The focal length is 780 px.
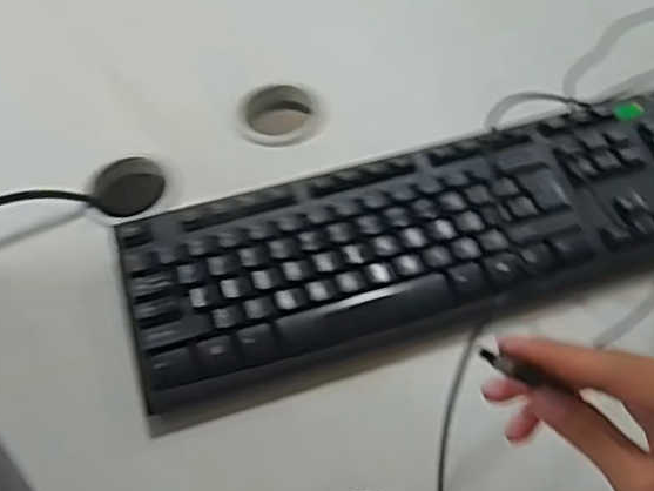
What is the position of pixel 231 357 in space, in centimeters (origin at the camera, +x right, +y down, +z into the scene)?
(-5.4, 6.6, 46.3)

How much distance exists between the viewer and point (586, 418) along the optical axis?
321 mm

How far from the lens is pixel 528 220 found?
1.619ft

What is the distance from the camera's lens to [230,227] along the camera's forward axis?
512mm

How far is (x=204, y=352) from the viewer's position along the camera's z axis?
463 millimetres

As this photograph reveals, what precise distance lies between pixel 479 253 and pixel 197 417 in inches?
7.71

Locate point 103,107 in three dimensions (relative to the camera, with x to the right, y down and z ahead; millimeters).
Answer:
(-226, -140, 861)

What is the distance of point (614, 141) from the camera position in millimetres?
528

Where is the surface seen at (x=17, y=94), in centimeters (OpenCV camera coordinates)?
(-30.3, -14.7, 84.2)

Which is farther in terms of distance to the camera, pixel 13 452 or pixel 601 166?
pixel 601 166

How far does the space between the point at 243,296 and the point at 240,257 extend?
2.9cm

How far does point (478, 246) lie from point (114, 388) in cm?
23.4

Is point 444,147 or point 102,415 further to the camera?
point 444,147

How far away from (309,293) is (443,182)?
123 millimetres

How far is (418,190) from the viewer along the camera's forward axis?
51.0 cm

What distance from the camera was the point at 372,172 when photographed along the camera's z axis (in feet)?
1.75

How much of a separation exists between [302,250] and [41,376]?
17.0 centimetres

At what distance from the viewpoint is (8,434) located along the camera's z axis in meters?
0.47

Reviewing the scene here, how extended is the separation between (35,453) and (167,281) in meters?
0.12

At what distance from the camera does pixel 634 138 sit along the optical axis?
0.53 metres
